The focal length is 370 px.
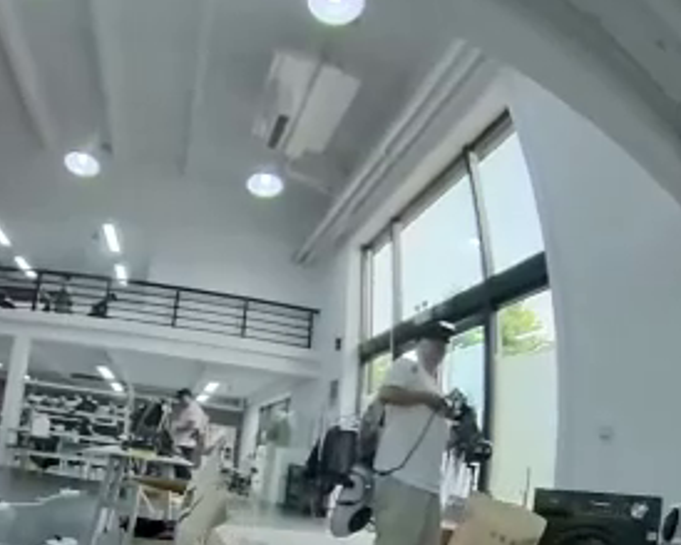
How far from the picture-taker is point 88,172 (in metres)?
4.782

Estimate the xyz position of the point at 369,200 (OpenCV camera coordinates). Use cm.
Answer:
(40.1, -98.6, 570.3)

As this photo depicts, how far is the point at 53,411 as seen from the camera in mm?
4249

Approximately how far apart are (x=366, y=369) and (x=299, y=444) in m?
1.678

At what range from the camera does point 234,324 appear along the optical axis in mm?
6064

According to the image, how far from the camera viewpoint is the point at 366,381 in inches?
213.99

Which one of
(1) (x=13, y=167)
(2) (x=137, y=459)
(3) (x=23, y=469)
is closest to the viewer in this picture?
(2) (x=137, y=459)

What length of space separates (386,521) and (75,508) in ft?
9.711

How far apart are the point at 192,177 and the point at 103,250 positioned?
6.703 feet

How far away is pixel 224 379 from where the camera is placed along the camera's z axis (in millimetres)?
6187

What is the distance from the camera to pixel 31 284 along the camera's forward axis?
5.075 m

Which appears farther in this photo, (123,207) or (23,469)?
(123,207)

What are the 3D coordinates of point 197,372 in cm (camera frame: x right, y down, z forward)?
(-235.3, 160.8, 596.1)

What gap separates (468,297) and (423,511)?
2642 millimetres

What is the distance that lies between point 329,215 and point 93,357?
438.2 cm

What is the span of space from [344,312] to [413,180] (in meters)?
2.061

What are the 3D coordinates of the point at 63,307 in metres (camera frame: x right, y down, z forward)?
(-4.401, 0.279, 5.125)

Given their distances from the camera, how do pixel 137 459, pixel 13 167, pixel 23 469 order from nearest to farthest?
pixel 137 459 < pixel 23 469 < pixel 13 167

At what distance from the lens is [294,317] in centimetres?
651.2

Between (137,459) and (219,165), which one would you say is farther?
(219,165)

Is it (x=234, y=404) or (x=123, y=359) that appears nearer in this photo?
(x=123, y=359)

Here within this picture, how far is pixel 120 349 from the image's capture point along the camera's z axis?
505.4cm

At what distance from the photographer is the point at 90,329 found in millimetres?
4883
